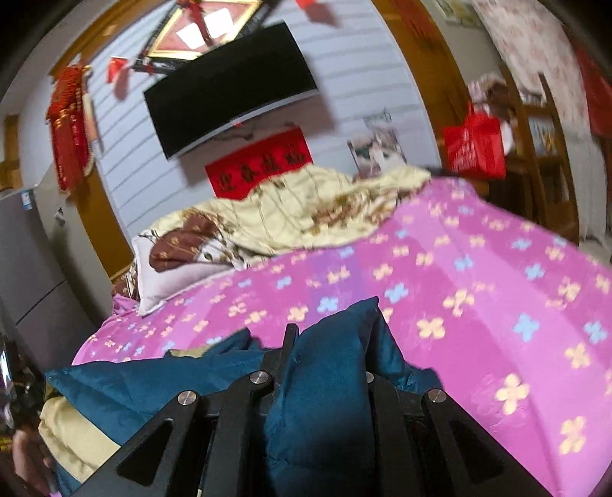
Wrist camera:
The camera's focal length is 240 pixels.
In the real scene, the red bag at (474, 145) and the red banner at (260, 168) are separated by 0.980 meters, point to point.
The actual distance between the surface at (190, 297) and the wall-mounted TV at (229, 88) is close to 0.856 meters.
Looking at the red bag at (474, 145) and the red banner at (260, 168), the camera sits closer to the red bag.
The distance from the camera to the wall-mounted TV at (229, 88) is 0.735 meters.
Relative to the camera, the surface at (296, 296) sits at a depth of 0.453 meters.
